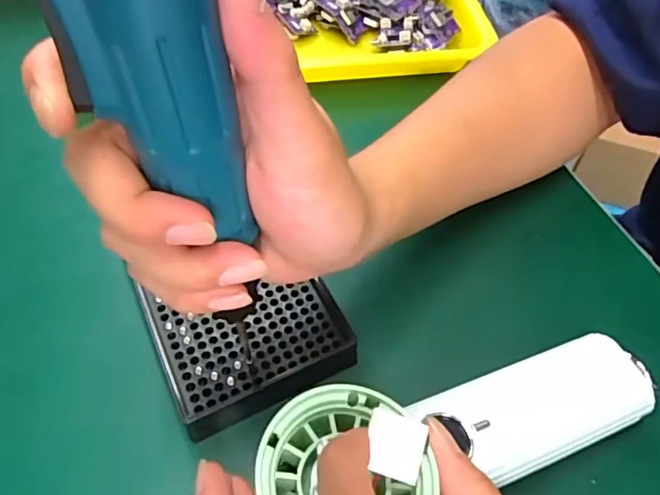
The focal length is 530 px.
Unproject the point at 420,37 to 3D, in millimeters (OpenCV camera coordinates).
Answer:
(71, -168, 426)

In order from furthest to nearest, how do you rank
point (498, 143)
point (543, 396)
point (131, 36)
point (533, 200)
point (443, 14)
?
point (443, 14), point (533, 200), point (498, 143), point (543, 396), point (131, 36)

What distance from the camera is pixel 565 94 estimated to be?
30.7 centimetres

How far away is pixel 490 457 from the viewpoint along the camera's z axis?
212 millimetres

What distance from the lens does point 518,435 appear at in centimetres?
22.2

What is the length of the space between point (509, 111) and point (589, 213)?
0.086 metres

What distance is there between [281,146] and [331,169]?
0.019 metres

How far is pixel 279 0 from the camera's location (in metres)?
0.458

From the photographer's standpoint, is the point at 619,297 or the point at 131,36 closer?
the point at 131,36

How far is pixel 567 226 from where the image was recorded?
0.322 m

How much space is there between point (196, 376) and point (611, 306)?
222mm

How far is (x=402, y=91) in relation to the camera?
0.422 meters

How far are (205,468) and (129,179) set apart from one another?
0.104 m

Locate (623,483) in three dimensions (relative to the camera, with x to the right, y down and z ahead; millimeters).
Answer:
(128, 104, 243)

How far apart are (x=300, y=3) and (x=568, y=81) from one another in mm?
251

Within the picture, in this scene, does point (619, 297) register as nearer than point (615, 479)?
No

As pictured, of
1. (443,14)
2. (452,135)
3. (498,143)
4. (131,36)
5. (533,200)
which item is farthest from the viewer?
(443,14)

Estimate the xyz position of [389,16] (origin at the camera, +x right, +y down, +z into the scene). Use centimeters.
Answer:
(4.9, -19.1, 43.7)

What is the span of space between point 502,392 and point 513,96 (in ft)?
0.524

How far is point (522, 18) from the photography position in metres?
1.374

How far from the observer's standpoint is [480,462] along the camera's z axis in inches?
8.28

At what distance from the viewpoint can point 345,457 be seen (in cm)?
16.4

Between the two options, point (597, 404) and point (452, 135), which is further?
point (452, 135)
